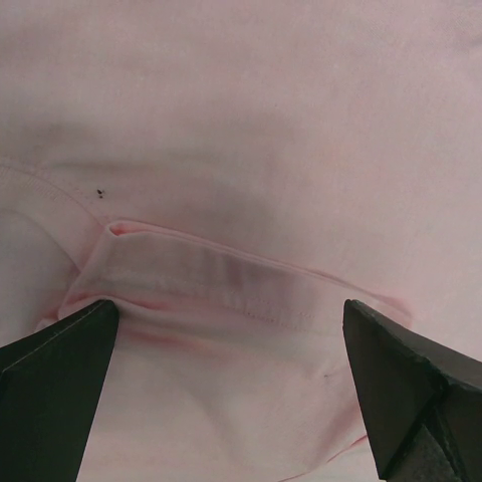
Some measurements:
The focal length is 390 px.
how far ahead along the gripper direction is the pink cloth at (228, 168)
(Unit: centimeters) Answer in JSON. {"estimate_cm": 4.1}
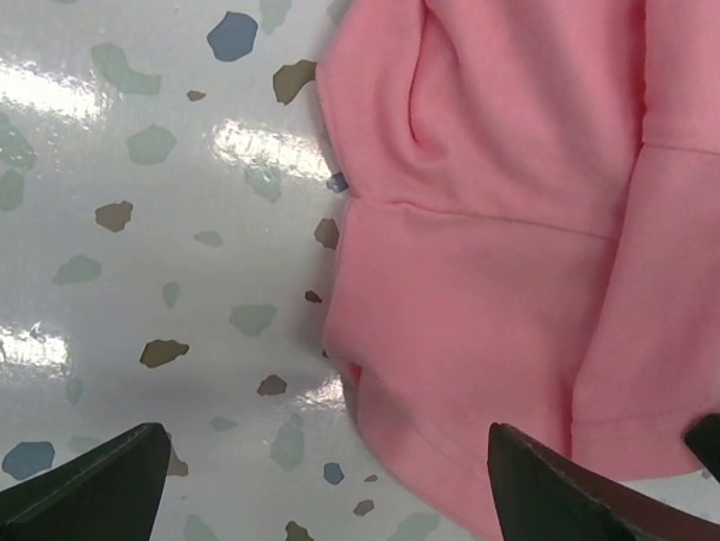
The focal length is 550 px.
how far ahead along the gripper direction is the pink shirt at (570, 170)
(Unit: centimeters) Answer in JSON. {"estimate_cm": 7.8}
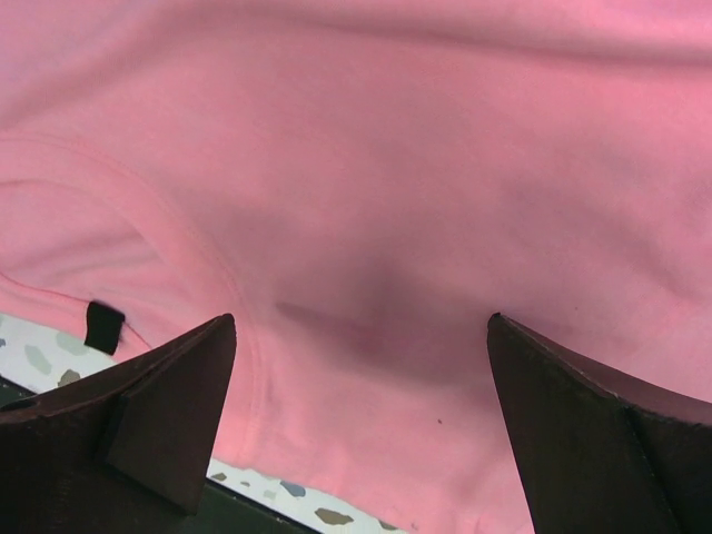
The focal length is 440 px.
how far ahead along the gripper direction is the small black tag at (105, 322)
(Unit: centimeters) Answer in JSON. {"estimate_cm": 2.8}
